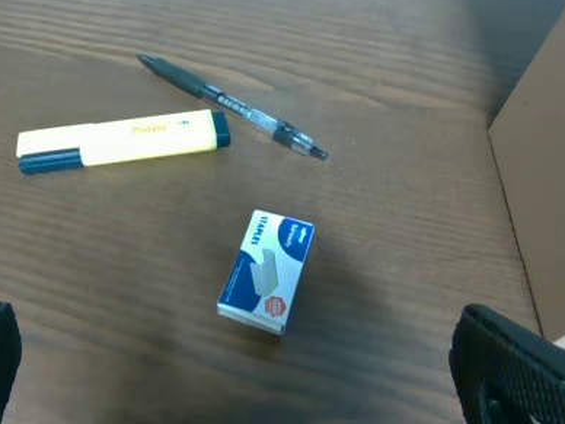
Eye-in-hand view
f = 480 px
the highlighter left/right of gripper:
Left.
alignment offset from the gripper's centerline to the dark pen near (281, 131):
Right: 30 millimeters, down: 35 millimeters.
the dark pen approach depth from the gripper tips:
189 millimeters.
